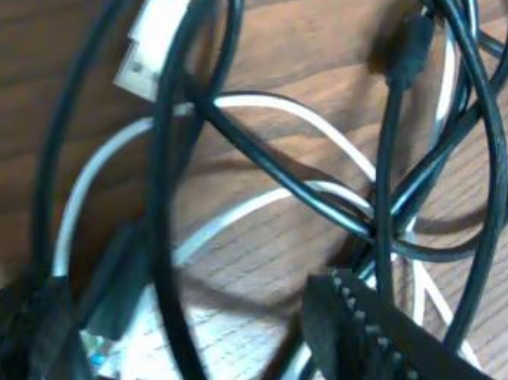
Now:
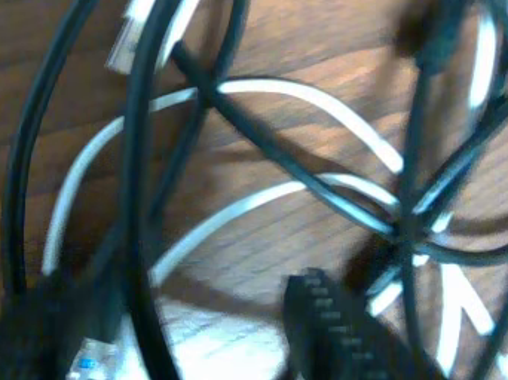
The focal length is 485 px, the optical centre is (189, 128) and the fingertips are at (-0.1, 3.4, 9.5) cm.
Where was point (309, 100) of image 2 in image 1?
[295, 113]
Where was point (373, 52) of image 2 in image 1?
[350, 69]
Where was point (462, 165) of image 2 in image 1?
[428, 171]
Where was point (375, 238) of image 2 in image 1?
[352, 238]
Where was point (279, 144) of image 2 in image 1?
[268, 154]
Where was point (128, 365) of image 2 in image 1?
[134, 360]
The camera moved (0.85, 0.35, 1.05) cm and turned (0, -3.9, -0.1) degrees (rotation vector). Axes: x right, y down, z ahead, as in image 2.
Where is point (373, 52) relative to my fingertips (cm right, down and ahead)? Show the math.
Same point in image 1: (350, 69)
Lens distortion: small
Without the rotation = (350, 69) rotated by (0, 3.9, 0.1) degrees = (388, 68)
Shift in y = 68 - 52 = 16 px
Pixels from centre = 68 - 128 = -60 px
Depth = (focal length * move down - pixels from centre * move ahead) / shift = (485 * 0.35 - (-60) * 1.05) / 16 = (169.75 - (-63)) / 16 = 232.75 / 16 = 14.5 cm
Right of the camera = (x - centre x) * depth / focal length = (373 - 189) * 14.5 / 485 = 5.5 cm
Down from the camera = (y - centre y) * depth / focal length = (52 - 128) * 14.5 / 485 = -2.3 cm
Offset = (right, down, depth) - fingertips = (5.5, -2.3, 14.5) - (-0.1, 3.4, 9.5) = (5.6, -5.7, 5.0) cm
Would the fingertips close on that exact spot? no
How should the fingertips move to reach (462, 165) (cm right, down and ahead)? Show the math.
Same point in image 1: (428, 171)
Lens distortion: small
Without the rotation = (428, 171) rotated by (0, 3.9, 0.1) degrees = (470, 173)
Shift in x = 470 - 462 = 8 px, too small to triangulate
Estimated depth ~ 14.1 cm
Right of the camera = (x - centre x) * depth / focal length = (462 - 189) * 14.1 / 485 = 7.9 cm
Down from the camera = (y - centre y) * depth / focal length = (165 - 128) * 14.1 / 485 = 1.1 cm
Offset = (right, down, depth) - fingertips = (7.9, 1.1, 14.1) - (-0.1, 3.4, 9.5) = (8.0, -2.3, 4.6) cm
Would the fingertips close on that exact spot? no
